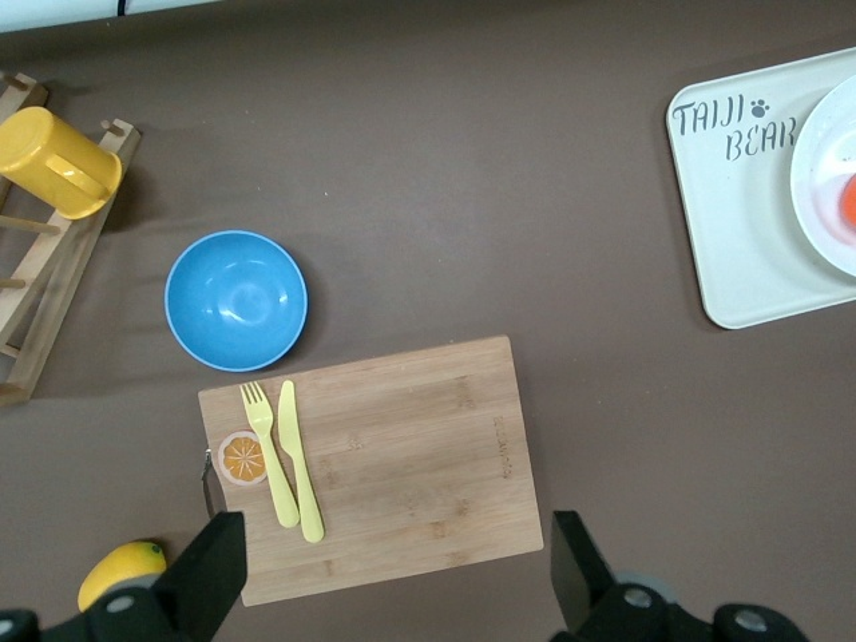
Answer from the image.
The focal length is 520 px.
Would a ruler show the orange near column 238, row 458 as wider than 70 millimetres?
nope
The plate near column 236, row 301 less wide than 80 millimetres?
nope
